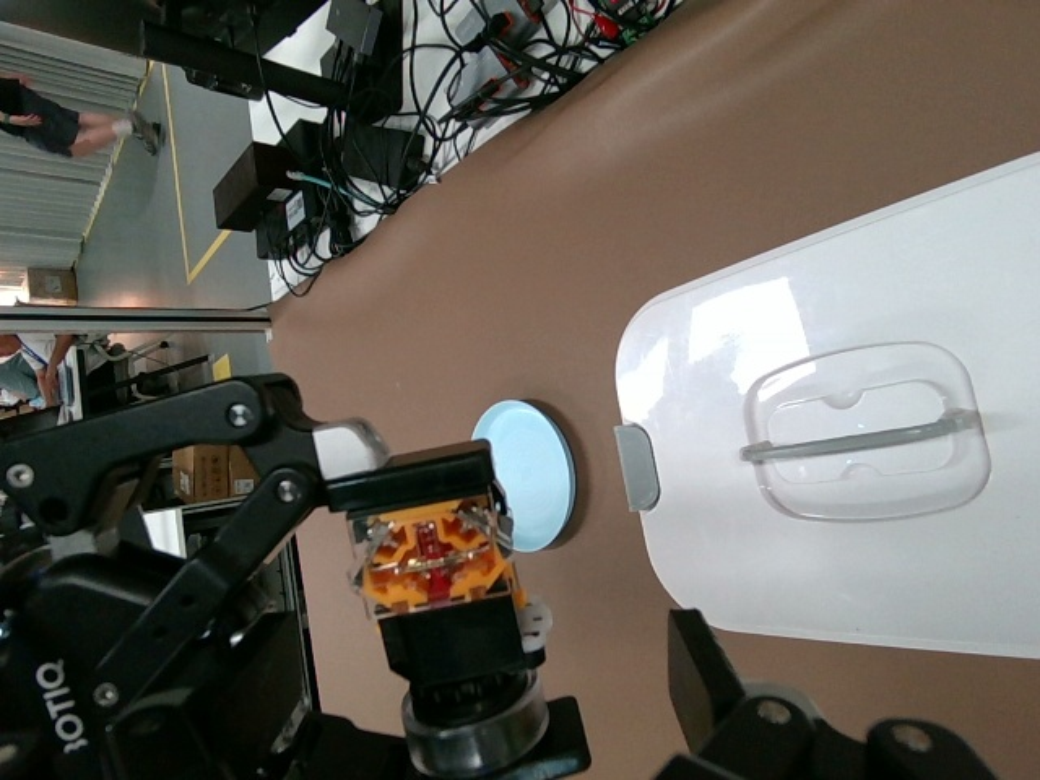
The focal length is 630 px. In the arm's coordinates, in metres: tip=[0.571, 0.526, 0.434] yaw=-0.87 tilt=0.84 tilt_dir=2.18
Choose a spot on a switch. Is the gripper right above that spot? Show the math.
Switch: pixel (436, 561)
Spot straight below the gripper: (870, 479)
Error right in the picture ≈ -0.039 m
Error up in the picture ≈ 0.004 m
Picture right, in the arm's axes = (cos(yaw), sin(yaw)) = (cos(-0.87), sin(-0.87)) = (0.645, -0.764)
Picture up, in the arm's axes = (-sin(yaw), cos(yaw)) = (0.764, 0.645)
Move = error right × picture right + error up × picture up = -0.039 × (0.645, -0.764) + 0.004 × (0.764, 0.645) = (-0.022, 0.032) m
Target = tip + move = (0.571, 0.526) + (-0.022, 0.032) = (0.549, 0.558) m
Length of the move = √((-0.022)² + 0.032²) = 0.039 m
Lined up (within 0.02 m)? 0.039 ≥ 0.02, so no
